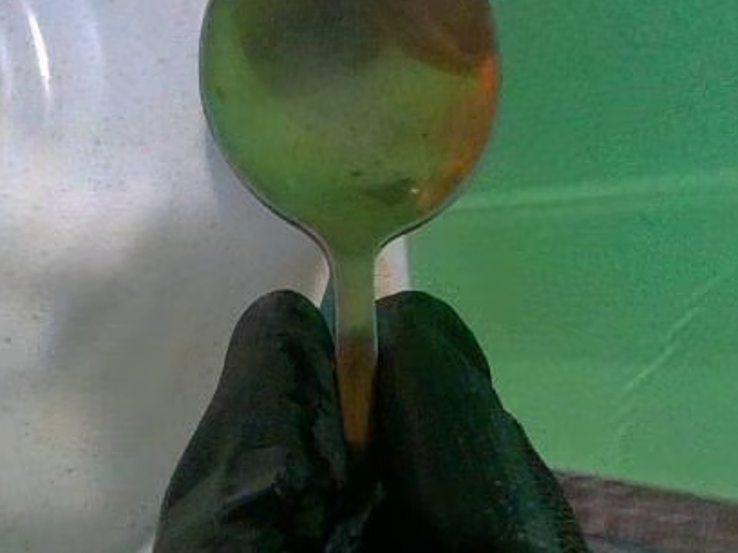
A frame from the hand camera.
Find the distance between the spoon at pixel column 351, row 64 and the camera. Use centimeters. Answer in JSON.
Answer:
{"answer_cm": 11.0}
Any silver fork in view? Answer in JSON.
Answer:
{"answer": false}
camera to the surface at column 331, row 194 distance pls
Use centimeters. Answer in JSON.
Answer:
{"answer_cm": 10.9}
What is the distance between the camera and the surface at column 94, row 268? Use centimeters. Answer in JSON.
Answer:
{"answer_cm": 13.2}
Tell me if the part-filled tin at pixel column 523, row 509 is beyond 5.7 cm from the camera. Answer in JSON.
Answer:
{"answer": null}
